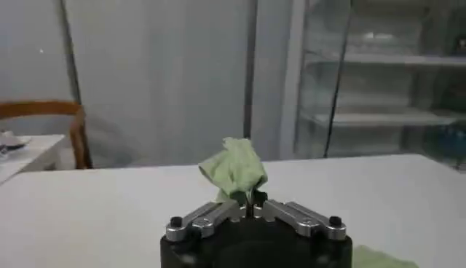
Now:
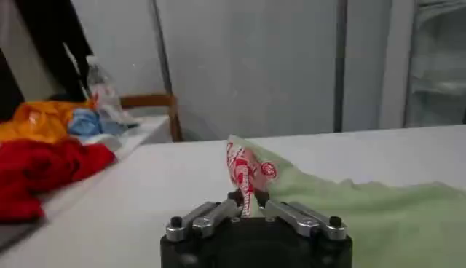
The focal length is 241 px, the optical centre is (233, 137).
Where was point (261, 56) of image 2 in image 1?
[177, 72]
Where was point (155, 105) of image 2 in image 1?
[58, 112]
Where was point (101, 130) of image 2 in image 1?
out of view
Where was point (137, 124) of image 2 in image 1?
[21, 146]
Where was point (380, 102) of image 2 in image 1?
[280, 122]
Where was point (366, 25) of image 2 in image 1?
[270, 57]
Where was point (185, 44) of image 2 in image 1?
[97, 51]
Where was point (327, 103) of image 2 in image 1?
[237, 121]
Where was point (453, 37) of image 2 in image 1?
[323, 81]
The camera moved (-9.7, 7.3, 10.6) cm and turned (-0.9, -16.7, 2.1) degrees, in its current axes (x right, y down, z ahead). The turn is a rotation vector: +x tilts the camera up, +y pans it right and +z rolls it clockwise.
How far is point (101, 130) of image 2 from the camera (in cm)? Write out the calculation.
In image 1: out of view, so can't triangulate
Depth by eye ≈ 68.8 cm
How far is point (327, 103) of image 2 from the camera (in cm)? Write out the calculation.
In image 1: (237, 121)
Lens distortion: small
Corrected for the turn = (237, 121) rotated by (0.9, 16.7, -2.1) degrees = (309, 115)
Shift in x = 309 - 327 = -18 px
Pixels from centre = 309 - 233 = 76 px
Depth = (focal length × move right - pixels from centre × move ahead) / shift = (241 × (-9.7) - 76 × 10.6) / (-18) = (-2337.7 - 805.6) / (-18) = -3143.3 / (-18) = 174.6 cm
